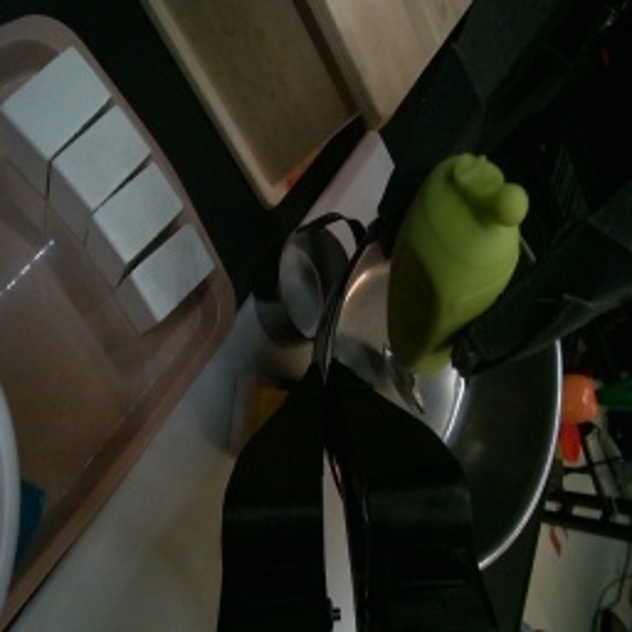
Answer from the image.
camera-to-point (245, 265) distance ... 24.5cm.
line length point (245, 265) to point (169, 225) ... 6.6cm.
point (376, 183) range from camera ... 31.4cm.
